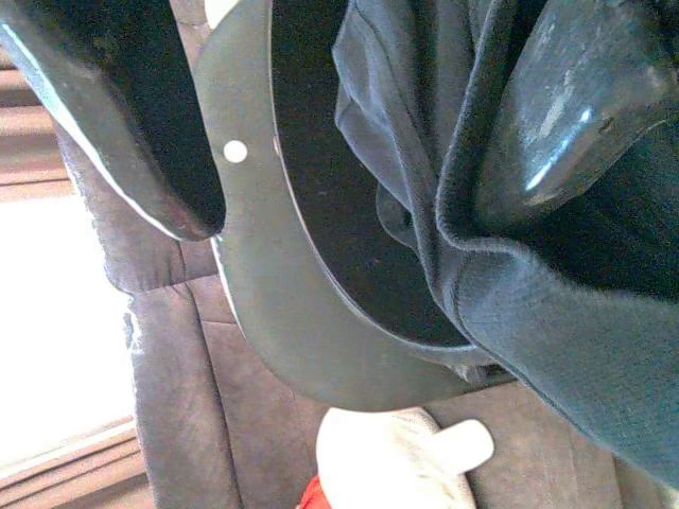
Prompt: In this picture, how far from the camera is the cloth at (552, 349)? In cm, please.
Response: The cloth at (552, 349) sits about 7.6 centimetres away.

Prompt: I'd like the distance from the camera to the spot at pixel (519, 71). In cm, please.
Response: The camera is 6.6 centimetres from the spot at pixel (519, 71).

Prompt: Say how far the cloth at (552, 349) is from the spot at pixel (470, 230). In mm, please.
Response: My estimate is 27 millimetres.

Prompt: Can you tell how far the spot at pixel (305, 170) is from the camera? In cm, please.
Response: That's 35.9 centimetres.

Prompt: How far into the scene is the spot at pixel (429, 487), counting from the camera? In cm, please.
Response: Its depth is about 55.1 centimetres.

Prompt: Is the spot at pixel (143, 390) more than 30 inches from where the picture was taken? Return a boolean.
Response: True

